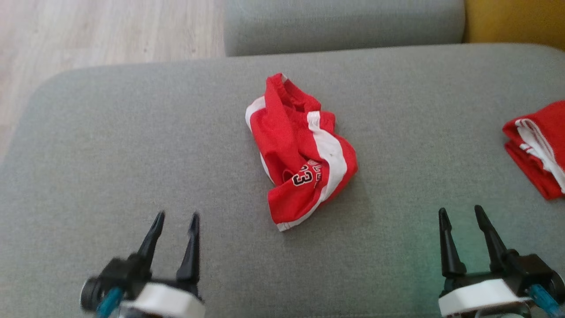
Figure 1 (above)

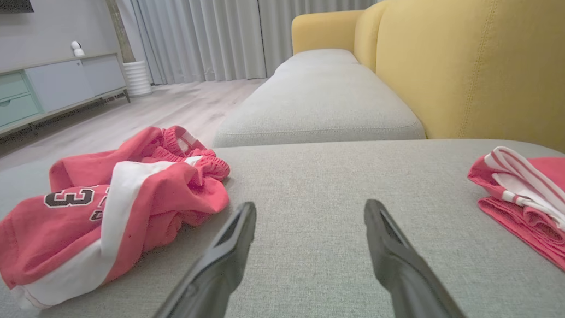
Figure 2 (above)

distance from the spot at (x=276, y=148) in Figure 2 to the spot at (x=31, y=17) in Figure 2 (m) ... 3.14
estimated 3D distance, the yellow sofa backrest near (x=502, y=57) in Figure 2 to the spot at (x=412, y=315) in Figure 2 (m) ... 0.61
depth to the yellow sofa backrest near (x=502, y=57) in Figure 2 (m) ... 0.48
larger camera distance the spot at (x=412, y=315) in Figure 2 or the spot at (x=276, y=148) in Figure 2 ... spot at (x=276, y=148) in Figure 2
